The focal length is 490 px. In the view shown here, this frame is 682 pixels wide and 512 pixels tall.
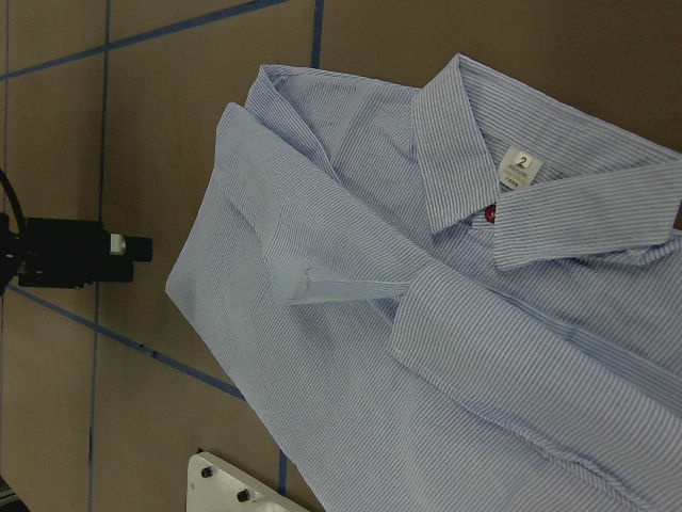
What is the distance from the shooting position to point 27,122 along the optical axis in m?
0.854

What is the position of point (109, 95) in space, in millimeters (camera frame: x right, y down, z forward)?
(-318, -217, 672)

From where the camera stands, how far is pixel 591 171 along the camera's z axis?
0.299 metres

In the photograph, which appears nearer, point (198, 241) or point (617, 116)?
point (617, 116)

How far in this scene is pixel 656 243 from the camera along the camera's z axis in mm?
273

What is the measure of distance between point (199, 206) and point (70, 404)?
0.448m

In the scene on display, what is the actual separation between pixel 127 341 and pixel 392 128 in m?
0.476

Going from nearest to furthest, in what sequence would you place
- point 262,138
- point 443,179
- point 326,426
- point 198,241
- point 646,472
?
1. point 646,472
2. point 443,179
3. point 326,426
4. point 262,138
5. point 198,241

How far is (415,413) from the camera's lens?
37.2cm

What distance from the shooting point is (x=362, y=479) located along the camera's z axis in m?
0.395

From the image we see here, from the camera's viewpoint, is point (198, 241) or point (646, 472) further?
point (198, 241)

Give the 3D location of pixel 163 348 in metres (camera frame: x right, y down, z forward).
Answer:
(-0.218, 0.114, 0.601)

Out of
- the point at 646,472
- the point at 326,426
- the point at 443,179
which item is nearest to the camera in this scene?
the point at 646,472

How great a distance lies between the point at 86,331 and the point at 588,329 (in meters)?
0.682

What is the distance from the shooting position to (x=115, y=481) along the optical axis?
68.4cm

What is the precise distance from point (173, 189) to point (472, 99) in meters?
0.379

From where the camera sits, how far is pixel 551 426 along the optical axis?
0.305 meters

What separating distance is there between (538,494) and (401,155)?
0.252 meters

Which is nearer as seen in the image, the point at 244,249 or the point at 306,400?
the point at 306,400

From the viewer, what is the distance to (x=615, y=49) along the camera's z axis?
29.1 centimetres

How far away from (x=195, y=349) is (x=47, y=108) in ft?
1.717

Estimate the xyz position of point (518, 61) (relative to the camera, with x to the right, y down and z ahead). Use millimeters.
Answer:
(117, -128, 327)

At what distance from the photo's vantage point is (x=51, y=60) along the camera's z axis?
0.787 meters
